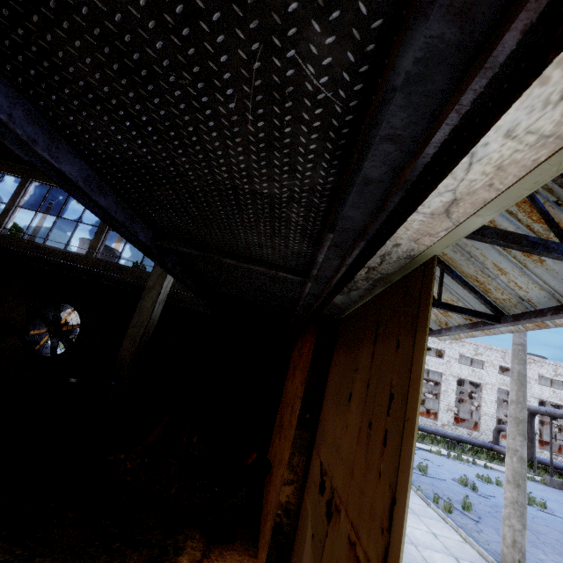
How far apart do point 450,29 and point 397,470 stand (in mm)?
1865

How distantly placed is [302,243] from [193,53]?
152 cm

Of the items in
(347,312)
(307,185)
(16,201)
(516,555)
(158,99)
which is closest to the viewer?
(158,99)

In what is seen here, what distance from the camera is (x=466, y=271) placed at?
2.98m

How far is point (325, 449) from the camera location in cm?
317

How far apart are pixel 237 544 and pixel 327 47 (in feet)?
21.2

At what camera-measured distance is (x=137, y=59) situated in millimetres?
1122

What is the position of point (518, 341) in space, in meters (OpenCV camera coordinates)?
(7.15, 1.82, 8.49)

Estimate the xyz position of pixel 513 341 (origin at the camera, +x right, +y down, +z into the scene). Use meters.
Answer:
(7.10, 1.85, 8.62)

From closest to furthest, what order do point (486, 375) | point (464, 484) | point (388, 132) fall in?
point (388, 132), point (464, 484), point (486, 375)

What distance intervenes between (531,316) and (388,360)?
1.66 m

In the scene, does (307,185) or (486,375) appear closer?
(307,185)

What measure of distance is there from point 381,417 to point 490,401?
127 feet

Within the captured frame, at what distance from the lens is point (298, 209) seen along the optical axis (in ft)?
6.18

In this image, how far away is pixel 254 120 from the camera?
1.26 metres

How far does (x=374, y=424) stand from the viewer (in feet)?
6.57

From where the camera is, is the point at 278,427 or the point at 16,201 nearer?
the point at 278,427

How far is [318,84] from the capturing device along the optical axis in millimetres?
1027

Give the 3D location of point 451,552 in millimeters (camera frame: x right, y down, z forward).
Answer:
(4375, 6952, 7234)

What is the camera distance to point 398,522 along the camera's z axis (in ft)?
4.59

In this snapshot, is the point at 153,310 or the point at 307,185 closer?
the point at 307,185

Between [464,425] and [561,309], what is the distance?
39.6 metres

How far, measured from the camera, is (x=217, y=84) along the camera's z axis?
1135 millimetres
